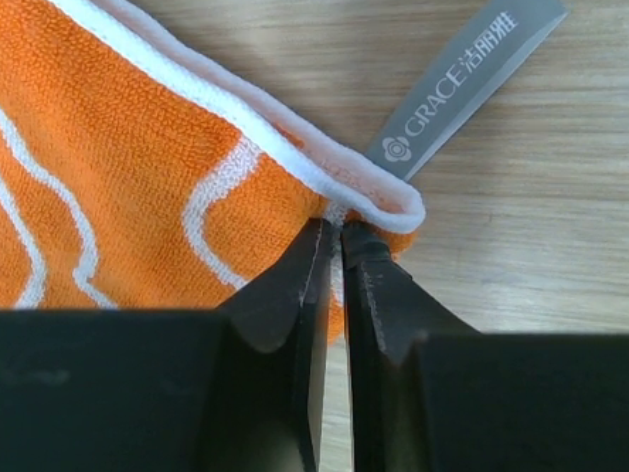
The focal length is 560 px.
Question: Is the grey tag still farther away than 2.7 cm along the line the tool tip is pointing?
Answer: nope

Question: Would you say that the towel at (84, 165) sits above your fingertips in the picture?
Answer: Yep.

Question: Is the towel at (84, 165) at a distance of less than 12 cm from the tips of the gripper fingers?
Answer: yep

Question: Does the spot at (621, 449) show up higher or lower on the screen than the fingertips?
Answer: In the photo, the spot at (621, 449) appears lower than the fingertips.

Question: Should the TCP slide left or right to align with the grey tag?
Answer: Right, no doubt.

